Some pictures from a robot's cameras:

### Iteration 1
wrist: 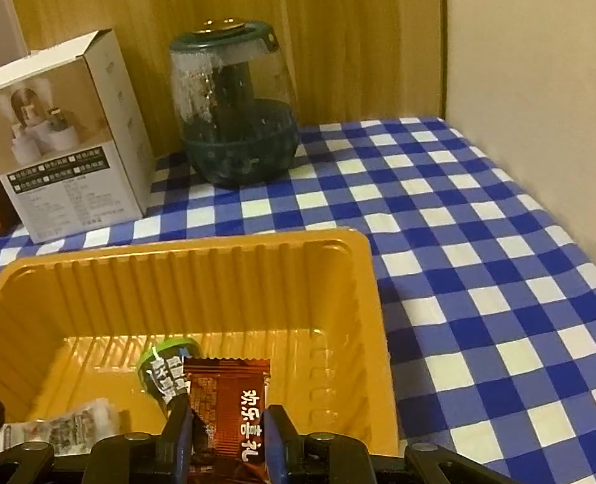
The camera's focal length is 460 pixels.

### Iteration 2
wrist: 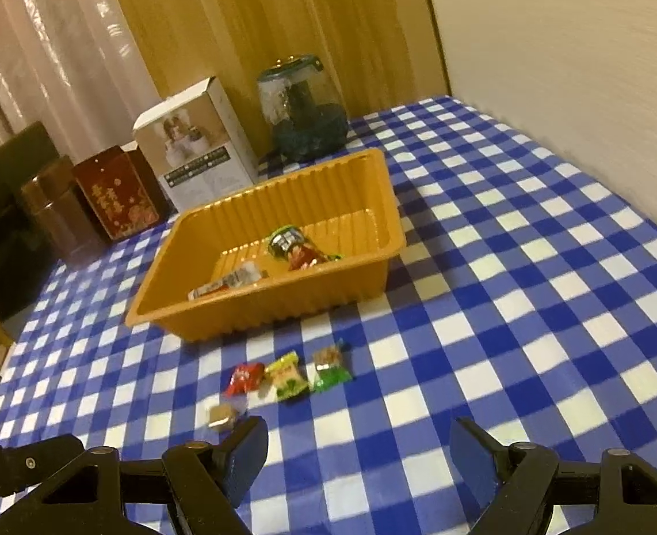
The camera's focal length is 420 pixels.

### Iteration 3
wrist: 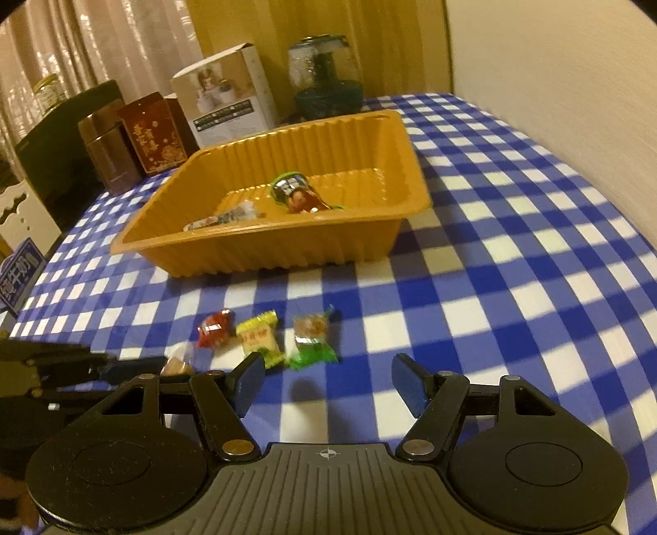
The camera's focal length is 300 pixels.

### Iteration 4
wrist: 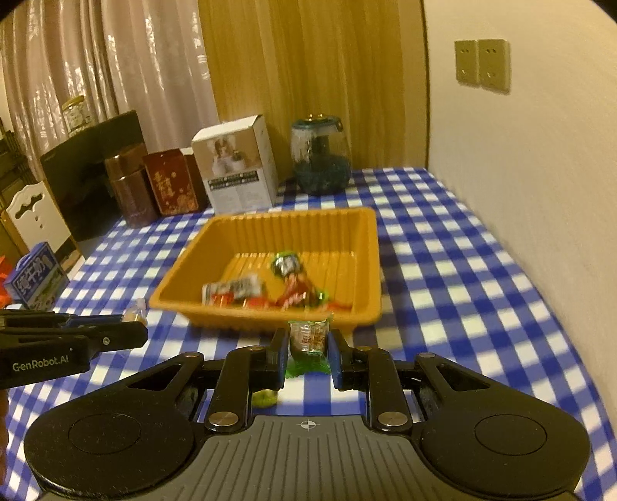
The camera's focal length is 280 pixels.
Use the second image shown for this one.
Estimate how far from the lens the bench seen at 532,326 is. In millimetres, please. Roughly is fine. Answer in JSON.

{"estimate_mm": 302}

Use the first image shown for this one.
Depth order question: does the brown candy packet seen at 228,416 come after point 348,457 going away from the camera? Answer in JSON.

{"estimate": true}

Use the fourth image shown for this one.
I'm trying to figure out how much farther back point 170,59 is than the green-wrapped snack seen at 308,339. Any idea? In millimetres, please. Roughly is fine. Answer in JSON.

{"estimate_mm": 959}

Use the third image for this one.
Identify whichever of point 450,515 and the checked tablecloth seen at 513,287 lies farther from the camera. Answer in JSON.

{"estimate": "checked tablecloth seen at 513,287"}

